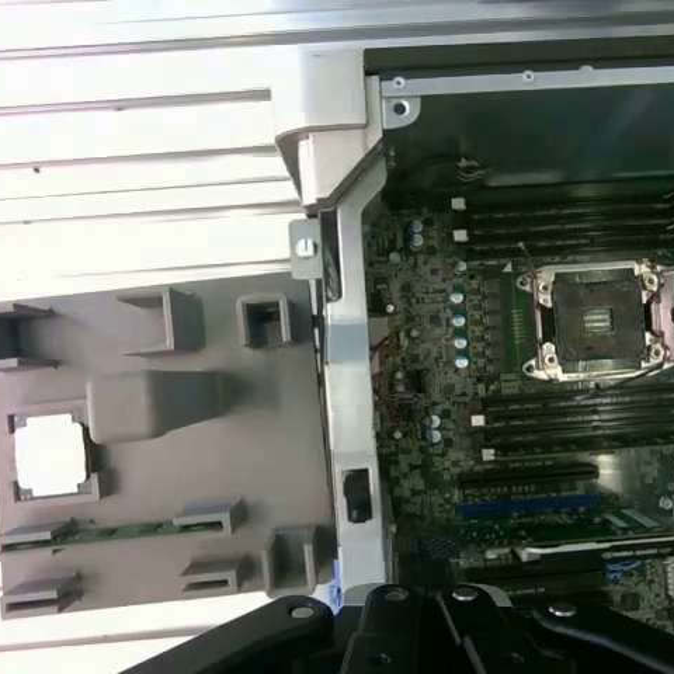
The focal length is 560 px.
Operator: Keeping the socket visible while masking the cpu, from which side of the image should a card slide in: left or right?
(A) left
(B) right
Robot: A
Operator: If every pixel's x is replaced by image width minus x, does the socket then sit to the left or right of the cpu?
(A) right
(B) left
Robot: B
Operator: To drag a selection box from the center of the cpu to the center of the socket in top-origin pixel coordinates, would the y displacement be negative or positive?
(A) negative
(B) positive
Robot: A
